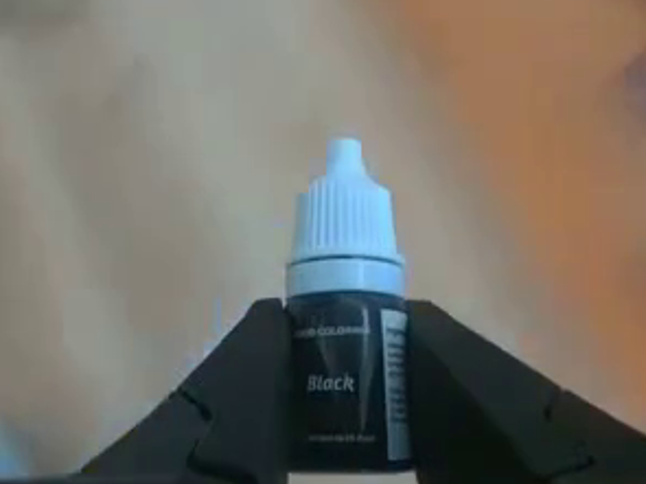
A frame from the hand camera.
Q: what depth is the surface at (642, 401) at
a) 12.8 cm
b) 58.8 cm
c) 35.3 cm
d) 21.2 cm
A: d)
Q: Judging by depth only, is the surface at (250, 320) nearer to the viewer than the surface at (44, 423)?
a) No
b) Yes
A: b)
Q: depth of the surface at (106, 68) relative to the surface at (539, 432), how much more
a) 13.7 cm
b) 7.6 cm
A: a)
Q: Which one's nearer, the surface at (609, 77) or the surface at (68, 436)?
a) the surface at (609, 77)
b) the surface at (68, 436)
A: b)
